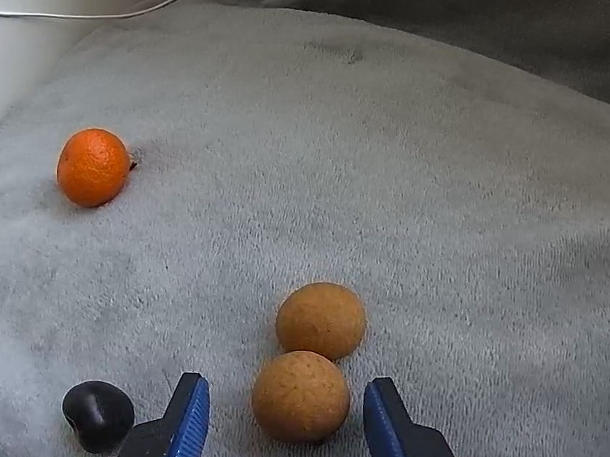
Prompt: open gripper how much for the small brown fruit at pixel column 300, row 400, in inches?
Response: Just about 1.0 in.

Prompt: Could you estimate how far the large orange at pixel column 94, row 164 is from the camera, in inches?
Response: Somewhere near 7.2 in.

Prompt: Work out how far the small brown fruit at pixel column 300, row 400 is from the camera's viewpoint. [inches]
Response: Its depth is about 4.4 in.

